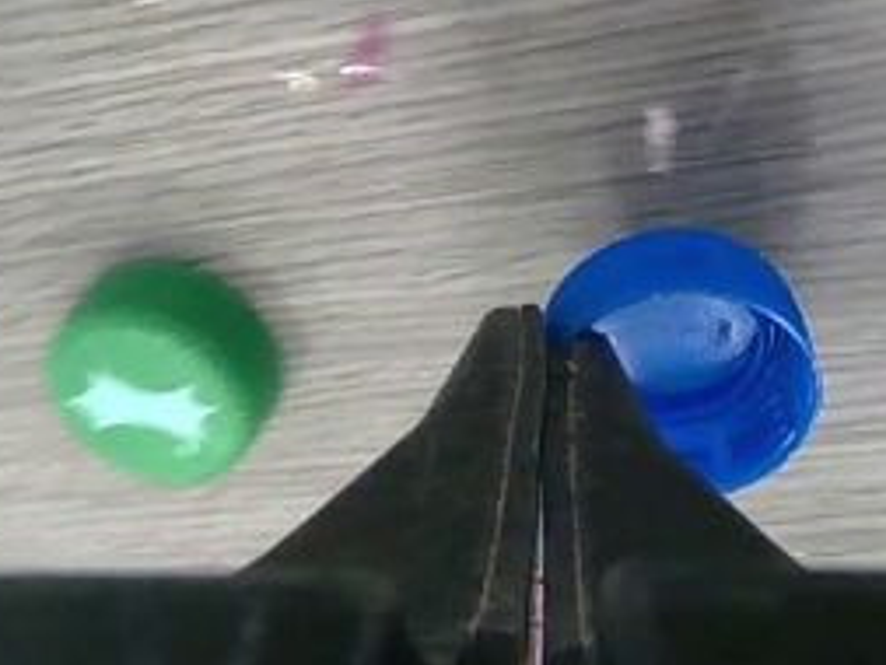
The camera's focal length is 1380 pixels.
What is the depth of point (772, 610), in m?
0.03
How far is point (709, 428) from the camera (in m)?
0.15
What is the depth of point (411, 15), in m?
0.15
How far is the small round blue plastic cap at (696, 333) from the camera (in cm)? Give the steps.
Real size ~ 3.0 cm
Edges: (605, 250), (806, 435)
Apparent size = sqrt((806 - 605)**2 + (435 - 250)**2) = 273 px
Distance from the camera = focal length * real size / apparent size = 1380 * 3.0 / 273 = 15.2 cm
